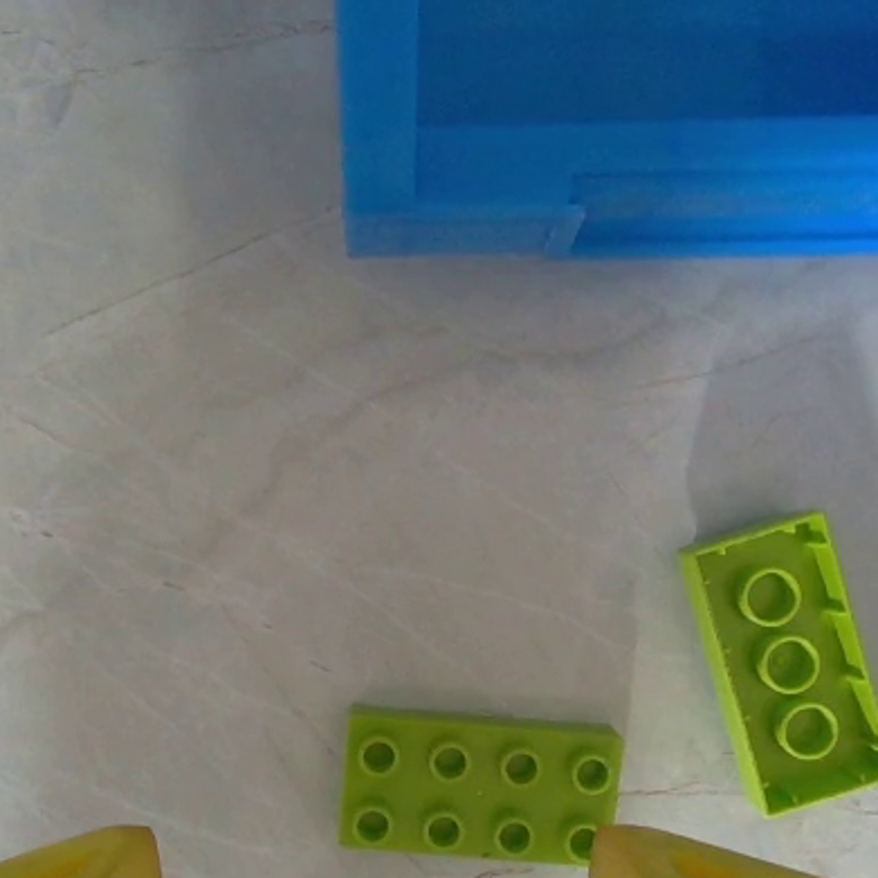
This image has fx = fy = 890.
After rotating the image 360 degrees, is the flat lime brick at [481, 787] on the right or left of the tilted lime brick at [789, 663]? Left
To widen the gap between the flat lime brick at [481, 787] and the tilted lime brick at [789, 663] by nudging only the tilted lime brick at [789, 663], which side of the tilted lime brick at [789, 663] do you touch, left or right, in the camera's view? Left
